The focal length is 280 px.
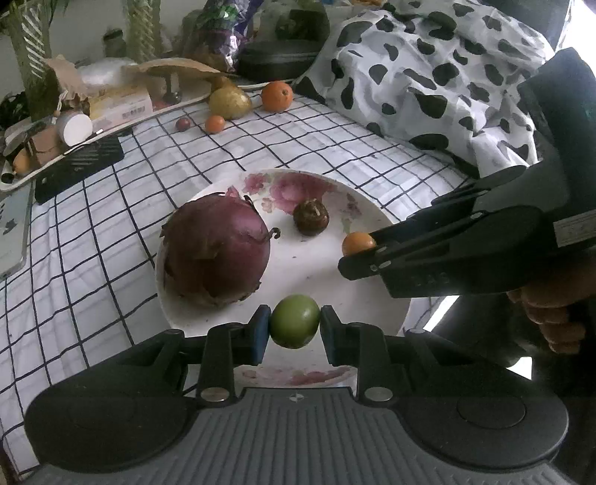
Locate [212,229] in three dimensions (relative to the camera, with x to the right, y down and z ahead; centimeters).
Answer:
(-4.7, -1.0, 15.2)

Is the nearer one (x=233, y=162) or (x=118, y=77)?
(x=233, y=162)

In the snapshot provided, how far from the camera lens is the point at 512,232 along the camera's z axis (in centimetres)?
8.7

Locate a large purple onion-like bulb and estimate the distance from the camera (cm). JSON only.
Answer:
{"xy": [216, 250], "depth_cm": 14.9}

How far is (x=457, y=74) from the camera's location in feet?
1.389

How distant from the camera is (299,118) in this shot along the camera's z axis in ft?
1.305

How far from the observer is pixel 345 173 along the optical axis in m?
0.324

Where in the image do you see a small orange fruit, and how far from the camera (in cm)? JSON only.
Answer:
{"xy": [357, 243], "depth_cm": 19.8}

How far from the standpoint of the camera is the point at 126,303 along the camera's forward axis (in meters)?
0.195

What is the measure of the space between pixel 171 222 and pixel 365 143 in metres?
0.314

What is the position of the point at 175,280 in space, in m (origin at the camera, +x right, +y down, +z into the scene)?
(-0.072, 0.019, 0.155)

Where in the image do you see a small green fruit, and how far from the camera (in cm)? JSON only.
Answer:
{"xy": [294, 327], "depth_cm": 13.4}

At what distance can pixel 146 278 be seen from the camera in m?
0.211

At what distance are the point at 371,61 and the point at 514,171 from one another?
1.312 ft

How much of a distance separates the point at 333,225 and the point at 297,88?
34.6 cm

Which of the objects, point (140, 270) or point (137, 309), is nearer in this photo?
point (137, 309)

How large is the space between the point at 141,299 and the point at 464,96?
56.6 centimetres

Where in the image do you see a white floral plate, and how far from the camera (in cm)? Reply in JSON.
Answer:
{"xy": [372, 309], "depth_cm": 20.6}

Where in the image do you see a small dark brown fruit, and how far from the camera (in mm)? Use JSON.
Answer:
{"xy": [311, 217], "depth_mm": 241}

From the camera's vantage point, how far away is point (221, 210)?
0.160 meters

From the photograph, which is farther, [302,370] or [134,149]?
[134,149]

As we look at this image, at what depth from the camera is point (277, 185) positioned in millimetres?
267
